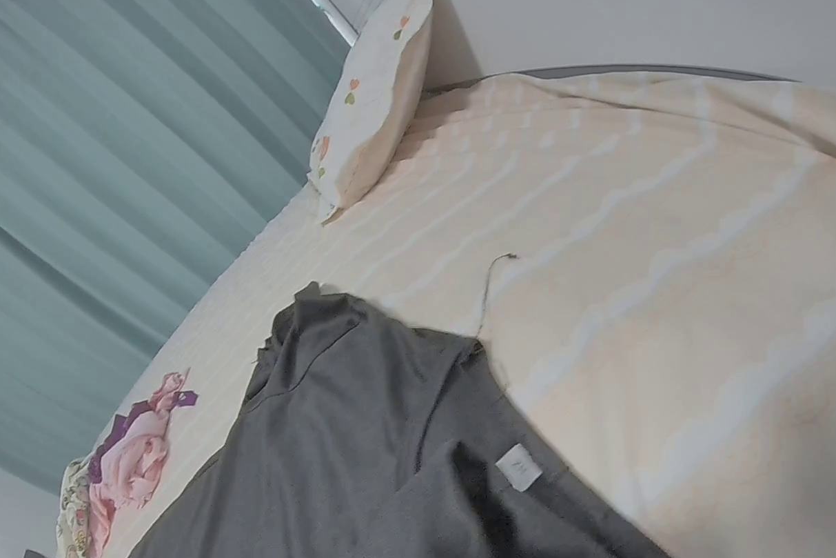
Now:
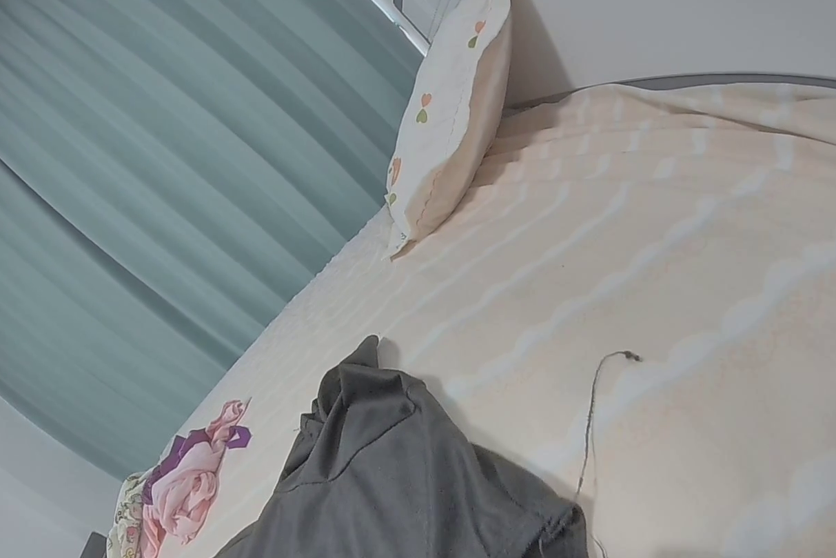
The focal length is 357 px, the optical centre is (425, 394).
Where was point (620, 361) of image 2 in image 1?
[505, 260]
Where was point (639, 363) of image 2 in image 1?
[517, 259]
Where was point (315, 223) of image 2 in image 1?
[237, 206]
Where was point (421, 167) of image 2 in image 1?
[349, 144]
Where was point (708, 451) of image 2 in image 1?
[561, 297]
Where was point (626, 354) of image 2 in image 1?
[509, 255]
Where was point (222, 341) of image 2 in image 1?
[145, 330]
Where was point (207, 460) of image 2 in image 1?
[154, 426]
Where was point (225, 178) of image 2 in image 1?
[146, 162]
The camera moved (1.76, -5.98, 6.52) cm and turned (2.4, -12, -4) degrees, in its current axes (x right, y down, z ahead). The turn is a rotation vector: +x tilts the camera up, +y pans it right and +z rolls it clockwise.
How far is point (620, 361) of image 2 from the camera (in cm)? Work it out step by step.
Same point in image 1: (505, 260)
Lens distortion: too large to triangulate
Depth by eye: about 15.5 cm
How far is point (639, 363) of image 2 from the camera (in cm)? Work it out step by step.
Same point in image 1: (517, 259)
Lens distortion: too large to triangulate
Depth by eye: about 14.6 cm
